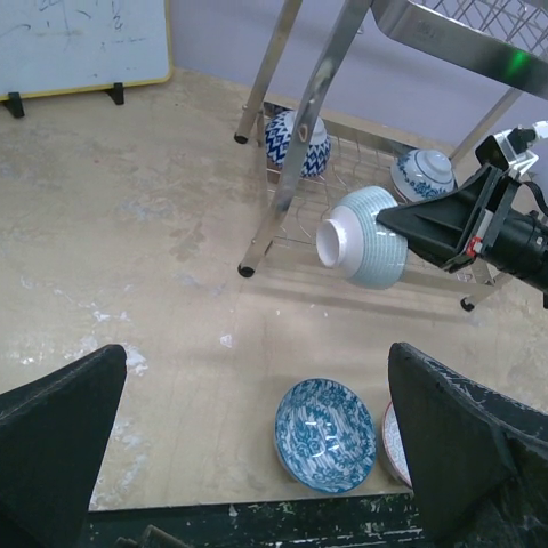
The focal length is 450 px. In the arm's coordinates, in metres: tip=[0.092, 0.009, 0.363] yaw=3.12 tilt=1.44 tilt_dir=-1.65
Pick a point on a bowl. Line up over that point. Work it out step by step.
Bowl: at (324, 427)
Spot straight below the gripper: (139, 500)
Error right in the image ~ 0.195 m
Error up in the image ~ 0.083 m
Image right, in the arm's axes = (cos(yaw), sin(yaw)) = (cos(3.12), sin(3.12)) = (-1.000, 0.022)
Image up, in the arm's axes = (-sin(yaw), cos(yaw)) = (-0.022, -1.000)
Move = error right * image right + error up * image up = 0.195 * (-1.000, 0.022) + 0.083 * (-0.022, -1.000) = (-0.197, -0.079) m
Target = tip + move = (0.092, 0.009) + (-0.197, -0.079) = (-0.105, -0.070) m
Length of the move = sqrt((-0.197)**2 + (-0.079)**2) = 0.212 m
Lined up before the move (within 0.02 m)? 0.212 >= 0.02, so no
